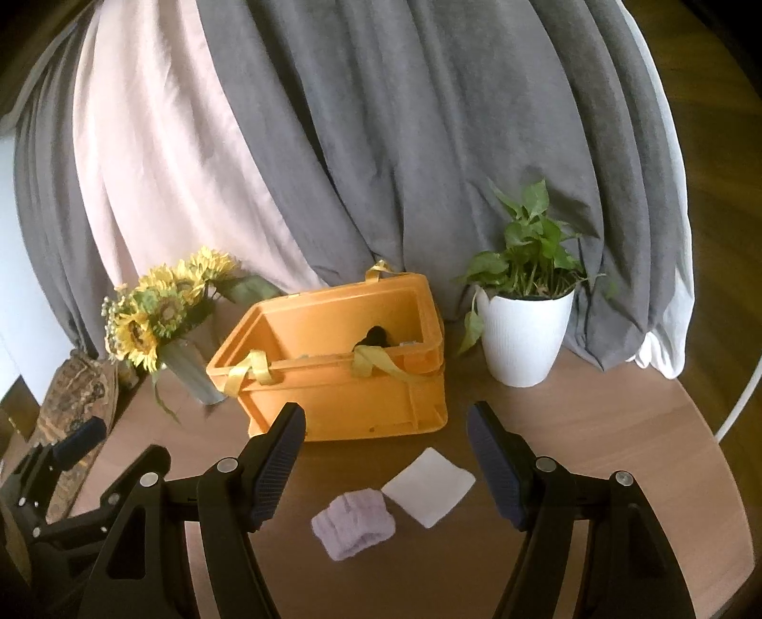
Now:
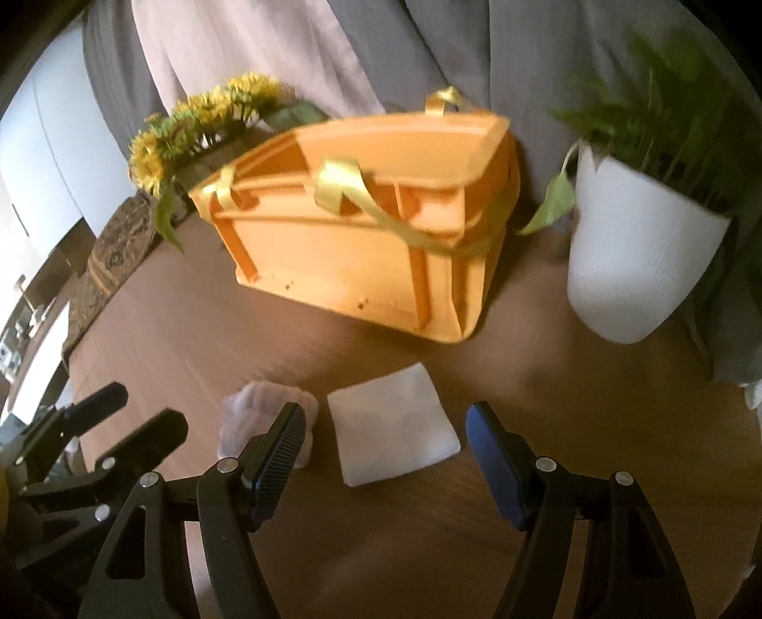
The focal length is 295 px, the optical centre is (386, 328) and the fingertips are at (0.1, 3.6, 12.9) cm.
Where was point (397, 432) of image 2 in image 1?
[436, 488]
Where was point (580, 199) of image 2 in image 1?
[484, 321]
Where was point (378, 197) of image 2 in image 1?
[395, 364]
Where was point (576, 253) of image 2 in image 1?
[488, 349]
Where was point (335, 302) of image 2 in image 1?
[351, 433]
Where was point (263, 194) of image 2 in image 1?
[293, 371]
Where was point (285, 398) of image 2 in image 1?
[370, 497]
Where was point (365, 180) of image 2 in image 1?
[389, 356]
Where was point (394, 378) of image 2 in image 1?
[417, 462]
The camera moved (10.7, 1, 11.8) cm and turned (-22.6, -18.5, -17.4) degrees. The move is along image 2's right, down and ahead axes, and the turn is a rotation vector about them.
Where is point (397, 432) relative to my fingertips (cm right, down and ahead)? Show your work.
Same point in image 1: (436, 488)
Lens distortion: noticeable, but triangulation still works here
With the camera's turn undone = (436, 488) rotated by (22.6, 18.5, 17.4) degrees = (496, 387)
Disparity in x = 496 - 397 = 99 px
Pixels from centre = 496 - 386 = 110 px
Depth = (focal length · move right - pixels from centre · move ahead) / disparity = (295 · 10.7 - 110 · 11.8) / 99 = (3156.5 - 1298) / 99 = 1858.5 / 99 = 18.8 cm
Right of the camera ≈ 0.8 cm
Down from the camera ≈ 7.0 cm
Offset = (right, down, depth) - fingertips = (0.8, 7.0, 18.8) - (0.1, 3.6, 12.9) = (0.7, 3.4, 5.9) cm
Between the fingers? no
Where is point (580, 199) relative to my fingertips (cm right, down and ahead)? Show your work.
Same point in image 1: (484, 321)
Lens distortion: too large to triangulate
Estimated depth ≈ 15.9 cm
Right of the camera ≈ 13.6 cm
Down from the camera ≈ -9.1 cm
Offset = (right, down, depth) - fingertips = (13.6, -9.1, 15.9) - (0.1, 3.6, 12.9) = (13.5, -12.7, 3.0) cm
Between the fingers? no
